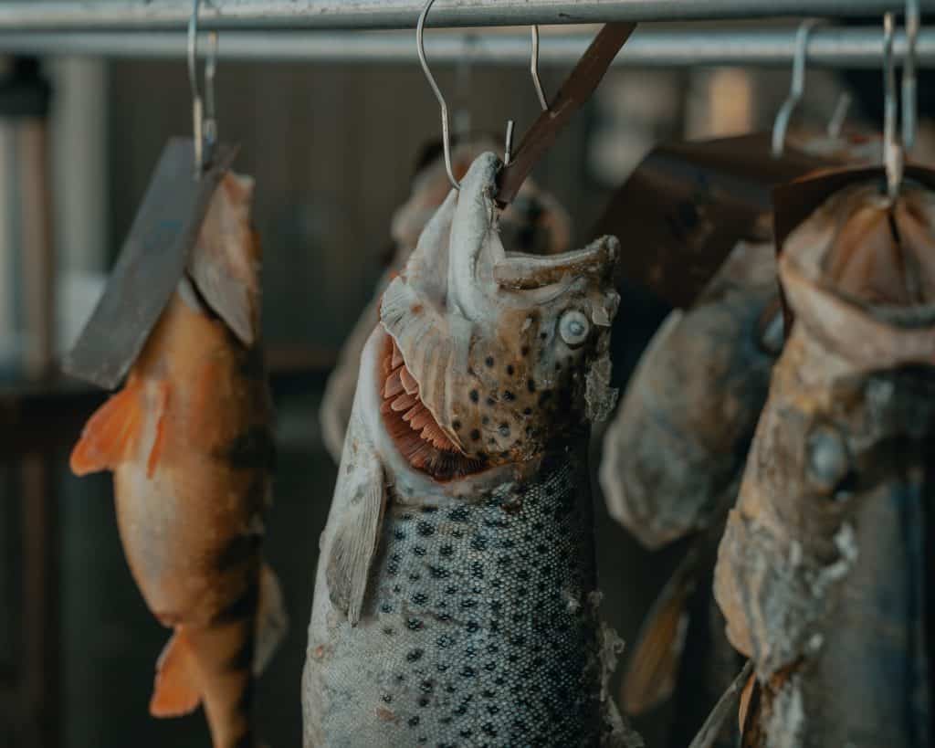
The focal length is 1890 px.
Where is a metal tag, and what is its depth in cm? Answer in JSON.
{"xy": [148, 265], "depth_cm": 97.7}
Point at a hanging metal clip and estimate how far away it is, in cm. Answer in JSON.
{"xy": [793, 88], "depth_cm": 100.4}
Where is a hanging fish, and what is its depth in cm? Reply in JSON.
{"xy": [690, 472], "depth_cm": 112.9}
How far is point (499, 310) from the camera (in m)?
0.84
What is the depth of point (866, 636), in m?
0.74
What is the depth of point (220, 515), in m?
1.04
